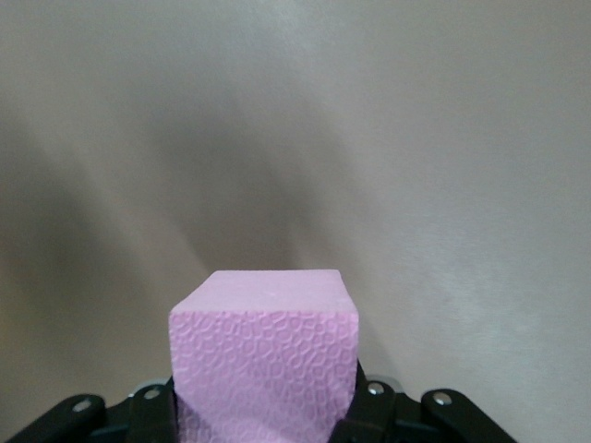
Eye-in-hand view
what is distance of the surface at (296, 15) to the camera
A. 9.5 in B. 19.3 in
A.
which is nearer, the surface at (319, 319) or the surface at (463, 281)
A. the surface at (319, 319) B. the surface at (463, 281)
A.
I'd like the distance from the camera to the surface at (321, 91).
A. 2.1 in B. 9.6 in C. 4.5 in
B.
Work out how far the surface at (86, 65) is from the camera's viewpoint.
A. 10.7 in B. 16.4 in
A.
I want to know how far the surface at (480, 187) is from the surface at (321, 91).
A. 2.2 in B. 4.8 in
B.
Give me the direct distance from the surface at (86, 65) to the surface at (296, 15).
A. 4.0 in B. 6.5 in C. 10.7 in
B.
